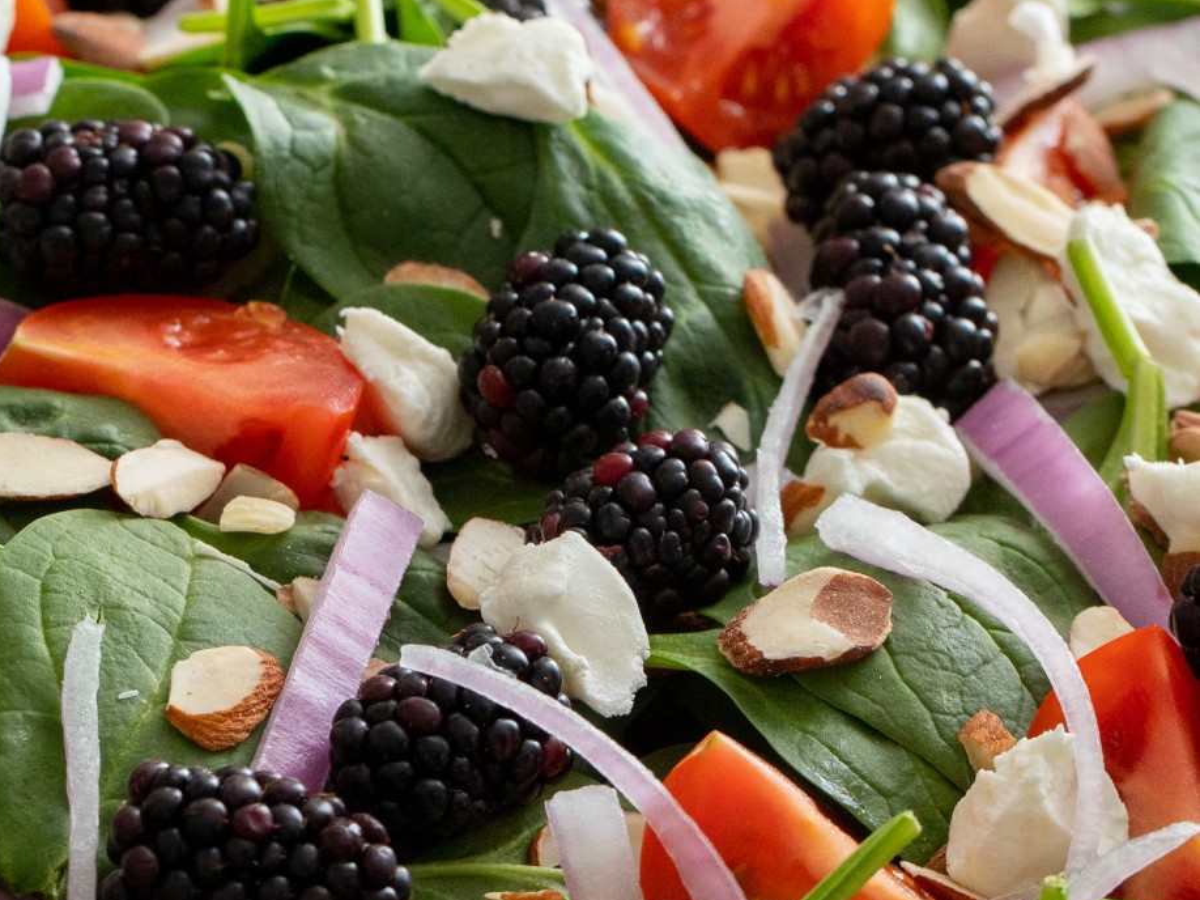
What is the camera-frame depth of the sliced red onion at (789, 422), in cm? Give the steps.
Edges: (826, 290), (763, 586)
True span across the view ≈ 3.0 cm
Span in pixels = √((826 − 763)² + (586 − 290)²) = 303 px
Focal length ≈ 7870 px
Depth = focal length × true span ÷ span in pixels = 7870 × 3.0 ÷ 303 = 77.9 cm
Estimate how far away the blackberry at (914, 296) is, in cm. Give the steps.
Edges: (902, 174), (902, 393)
True span across the view ≈ 2.2 cm
Span in pixels = 393 − 174 = 219 px
Depth = focal length × true span ÷ span in pixels = 7870 × 2.2 ÷ 219 = 79.1 cm
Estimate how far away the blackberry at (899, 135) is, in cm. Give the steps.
Edges: (780, 177), (988, 87)
True span across the view ≈ 2.3 cm
Span in pixels = √((988 − 780)² + (177 − 87)²) = 227 px
Depth = focal length × true span ÷ span in pixels = 7870 × 2.3 ÷ 227 = 79.7 cm
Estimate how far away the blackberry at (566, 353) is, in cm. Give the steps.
Edges: (570, 233), (570, 473)
True span across the view ≈ 2.3 cm
Span in pixels = 473 − 233 = 240 px
Depth = focal length × true span ÷ span in pixels = 7870 × 2.3 ÷ 240 = 75.4 cm
